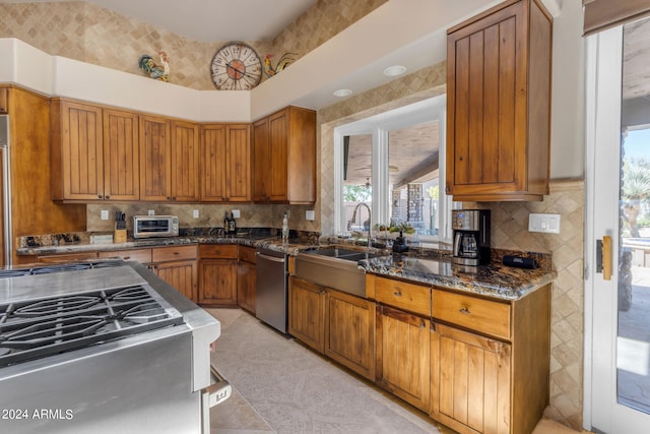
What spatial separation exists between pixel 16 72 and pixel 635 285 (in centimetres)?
499

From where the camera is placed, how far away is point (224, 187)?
4230 millimetres

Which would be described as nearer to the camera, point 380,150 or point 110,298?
point 110,298

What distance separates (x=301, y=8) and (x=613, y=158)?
136 inches

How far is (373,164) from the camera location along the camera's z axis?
10.9 ft

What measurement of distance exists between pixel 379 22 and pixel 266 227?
10.2 feet

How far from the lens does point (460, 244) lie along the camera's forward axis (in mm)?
2174

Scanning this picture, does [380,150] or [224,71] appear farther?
[224,71]

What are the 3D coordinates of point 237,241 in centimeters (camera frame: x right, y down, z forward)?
(-108, 30, 392)

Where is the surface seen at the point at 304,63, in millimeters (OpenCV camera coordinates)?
(-207, -1526, 3182)

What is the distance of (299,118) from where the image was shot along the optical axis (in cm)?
364

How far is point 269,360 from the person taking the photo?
2.71 meters

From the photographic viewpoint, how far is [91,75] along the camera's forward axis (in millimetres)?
3434

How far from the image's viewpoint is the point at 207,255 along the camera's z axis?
396 cm

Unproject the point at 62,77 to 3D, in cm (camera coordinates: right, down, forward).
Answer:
(-269, -143, 328)

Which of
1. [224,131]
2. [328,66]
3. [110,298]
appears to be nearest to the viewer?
[110,298]

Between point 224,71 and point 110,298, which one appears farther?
point 224,71

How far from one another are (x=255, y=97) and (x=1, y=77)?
2.37 meters

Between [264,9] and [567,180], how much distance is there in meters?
3.65

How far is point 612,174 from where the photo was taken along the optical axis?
1.80 m

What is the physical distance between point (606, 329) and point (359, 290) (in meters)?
1.45

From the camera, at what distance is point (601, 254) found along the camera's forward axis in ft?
6.00

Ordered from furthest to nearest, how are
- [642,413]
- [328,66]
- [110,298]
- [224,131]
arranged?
[224,131], [328,66], [642,413], [110,298]
